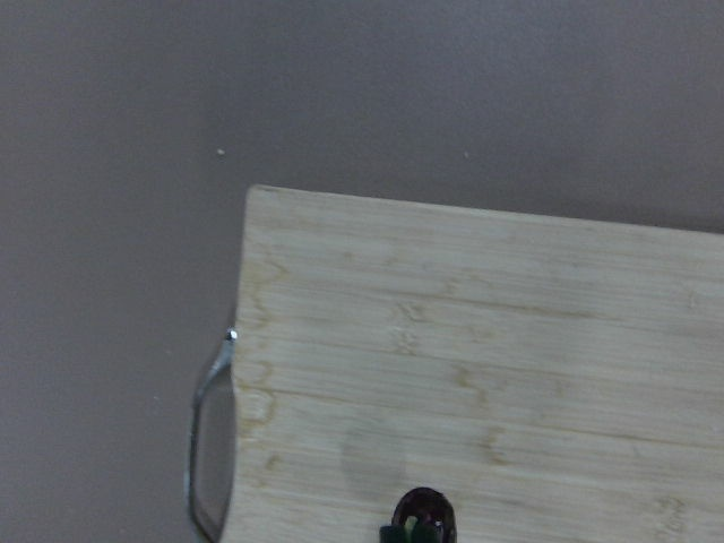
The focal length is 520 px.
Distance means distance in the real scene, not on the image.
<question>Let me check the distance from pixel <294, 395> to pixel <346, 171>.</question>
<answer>0.103 m</answer>
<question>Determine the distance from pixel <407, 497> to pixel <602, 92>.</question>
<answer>0.191 m</answer>
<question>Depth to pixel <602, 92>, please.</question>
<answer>0.233 m</answer>
